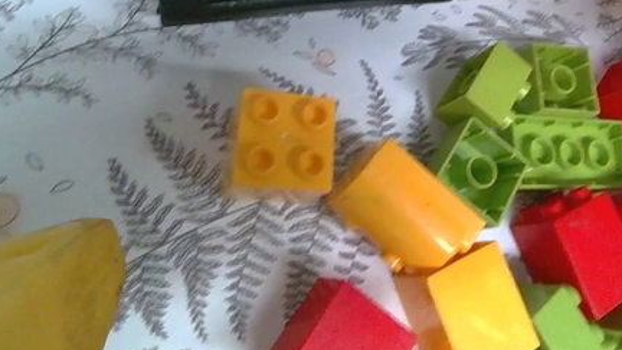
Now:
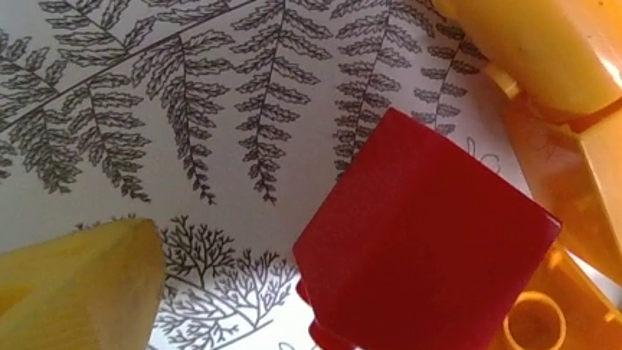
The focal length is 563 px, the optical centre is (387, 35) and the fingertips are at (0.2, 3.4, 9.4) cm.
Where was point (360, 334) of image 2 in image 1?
out of view
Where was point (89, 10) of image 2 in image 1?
[148, 215]
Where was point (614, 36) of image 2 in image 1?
[438, 222]
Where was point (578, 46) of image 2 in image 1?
[419, 230]
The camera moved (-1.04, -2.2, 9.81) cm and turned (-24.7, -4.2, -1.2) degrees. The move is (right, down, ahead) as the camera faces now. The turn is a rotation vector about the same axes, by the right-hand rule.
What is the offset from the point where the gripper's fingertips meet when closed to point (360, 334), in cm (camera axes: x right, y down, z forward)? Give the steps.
In image 1: out of view, so can't triangulate
Estimated depth ≈ 9.5 cm
Right of the camera = (x − centre x) × depth ÷ focal length = (360 − 387) × 9.5 ÷ 563 = -0.5 cm
Down from the camera = (y − centre y) × depth ÷ focal length = (334 − 35) × 9.5 ÷ 563 = 5.0 cm
From the fingertips = (right, down, depth) − fingertips = (-0.5, 5.0, 9.5) − (0.2, 3.4, 9.4) = (-0.7, 1.6, 0.1) cm
Between the fingers? maybe
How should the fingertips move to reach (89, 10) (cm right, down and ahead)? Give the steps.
In image 1: (148, 215)
Lens distortion: small
Corrected for the turn = (148, 215) rotated by (24.7, 4.2, 1.2) degrees = (203, -40)
Disparity in x = 203 − 89 = 114 px
Pixels from centre = 203 − 387 = -184 px
Depth = (focal length × move right − pixels from centre × move ahead) ÷ disparity = (563 × (-1.04) − (-184) × 9.81) ÷ 114 = (-585.52 − (-1805.04)) ÷ 114 = 1219.52 ÷ 114 = 10.7 cm
Right of the camera = (x − centre x) × depth ÷ focal length = (89 − 387) × 10.7 ÷ 563 = -5.7 cm
Down from the camera = (y − centre y) × depth ÷ focal length = (10 − 35) × 10.7 ÷ 563 = -0.5 cm
From the fingertips = (right, down, depth) − fingertips = (-5.7, -0.5, 10.7) − (0.2, 3.4, 9.4) = (-5.9, -3.9, 1.3) cm
Between the fingers? no
